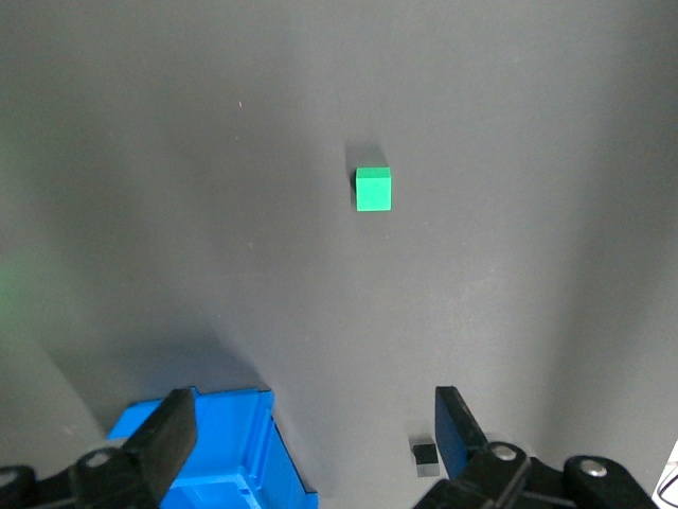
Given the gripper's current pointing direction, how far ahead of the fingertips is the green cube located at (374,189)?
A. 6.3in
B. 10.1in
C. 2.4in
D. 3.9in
B. 10.1in
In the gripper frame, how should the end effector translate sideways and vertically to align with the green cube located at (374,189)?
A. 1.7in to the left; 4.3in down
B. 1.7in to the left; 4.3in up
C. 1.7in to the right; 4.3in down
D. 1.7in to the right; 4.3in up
D. 1.7in to the right; 4.3in up
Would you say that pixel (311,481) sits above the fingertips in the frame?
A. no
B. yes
A. no
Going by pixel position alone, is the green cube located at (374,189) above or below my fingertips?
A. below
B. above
B. above
